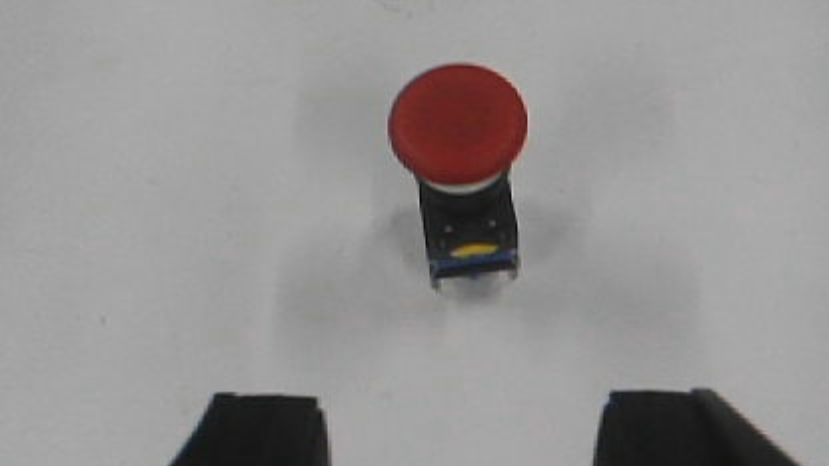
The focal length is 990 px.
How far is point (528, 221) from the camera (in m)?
0.34
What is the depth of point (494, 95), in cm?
27.5
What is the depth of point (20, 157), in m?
0.36
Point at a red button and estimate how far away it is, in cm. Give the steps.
Position in the image: (456, 123)
Edge pixels: (388, 125), (526, 125)
Size in the image = 526 - 388 = 138 px
Physical size ~ 3.8 cm
Depth = focal length * physical size / size in the image = 990 * 3.8 / 138 = 27.3 cm
